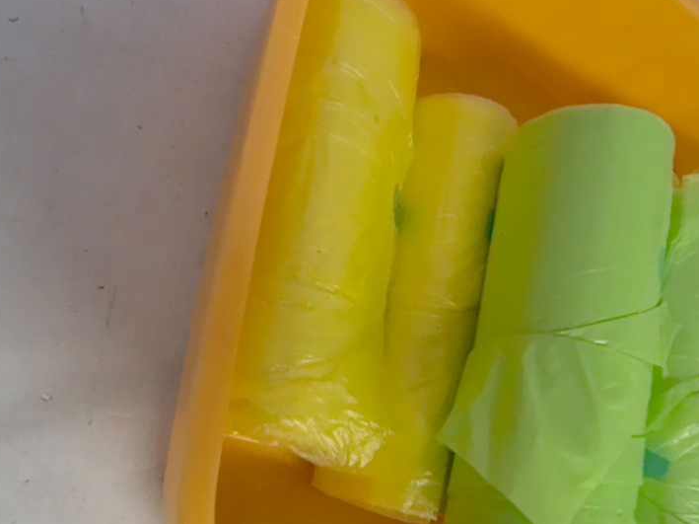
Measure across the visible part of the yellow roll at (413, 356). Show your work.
True size ≈ 13.0 cm
Edges: (372, 509), (485, 99)
Size in the image = √((485 − 372)² + (509 − 99)²) = 425 px
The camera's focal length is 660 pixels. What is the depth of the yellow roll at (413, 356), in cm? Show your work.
Depth = focal length × true size / size in the image = 660 × 13.0 / 425 = 20.2 cm
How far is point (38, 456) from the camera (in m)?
0.190
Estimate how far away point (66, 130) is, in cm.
20.2
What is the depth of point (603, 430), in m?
0.169
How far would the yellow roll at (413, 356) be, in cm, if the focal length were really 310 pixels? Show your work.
Depth = focal length × true size / size in the image = 310 × 13.0 / 425 = 9.5 cm
